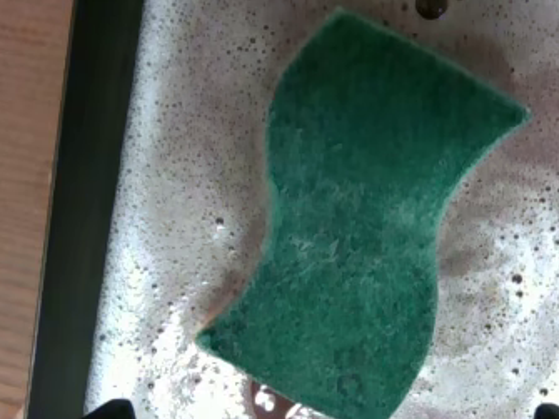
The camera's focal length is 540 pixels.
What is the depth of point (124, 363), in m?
0.194
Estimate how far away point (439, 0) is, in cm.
17.4
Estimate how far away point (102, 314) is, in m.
0.191
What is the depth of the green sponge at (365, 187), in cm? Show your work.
True span ≈ 11.2 cm
Opposite edges: (278, 394), (424, 49)
Span in the image = √((424 - 278)² + (394 - 49)²) = 375 px
Distance = focal length × true span / span in the image = 540 × 11.2 / 375 = 16.1 cm
